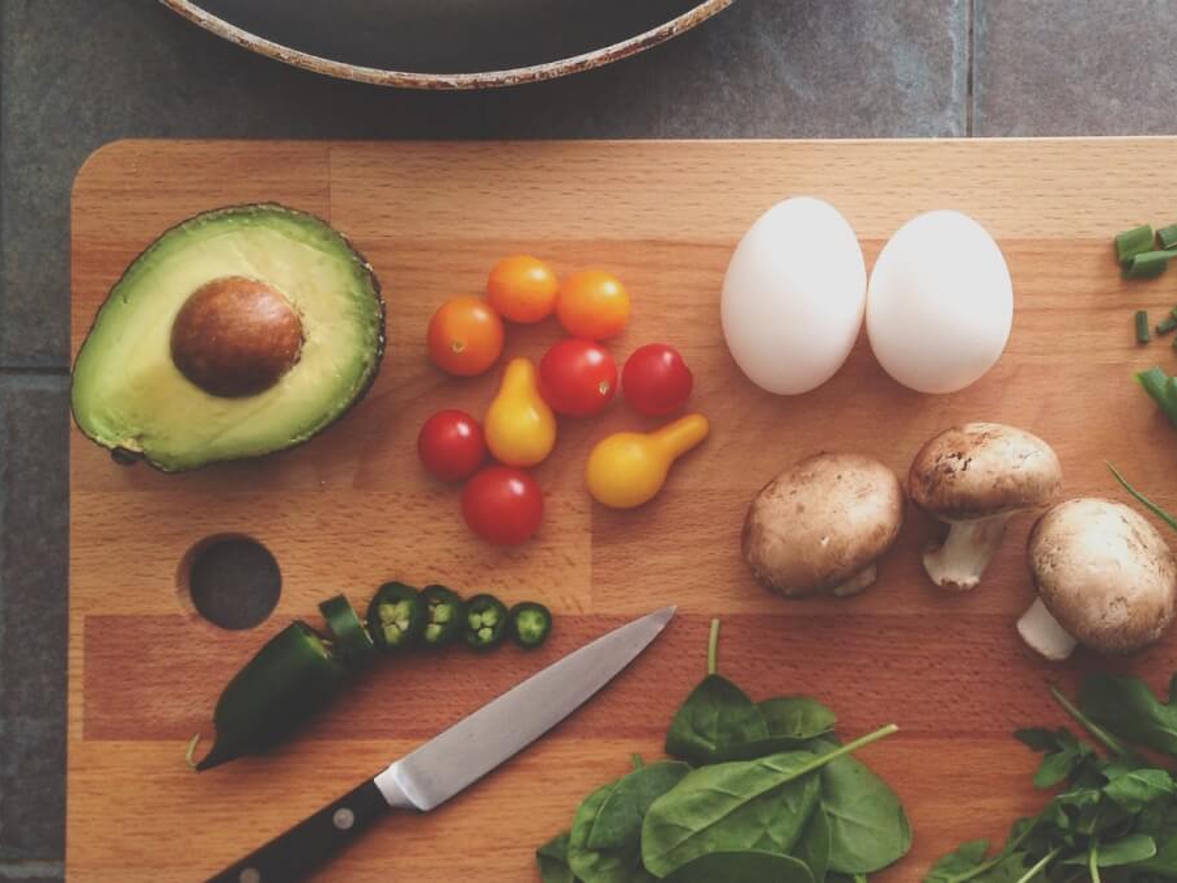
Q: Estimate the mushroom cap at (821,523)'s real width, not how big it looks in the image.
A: Roughly 1.6 inches
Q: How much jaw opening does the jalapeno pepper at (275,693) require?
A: Roughly 1.0 inches
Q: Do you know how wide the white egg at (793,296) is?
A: Roughly 1.6 inches
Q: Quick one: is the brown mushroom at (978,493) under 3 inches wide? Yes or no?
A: Yes
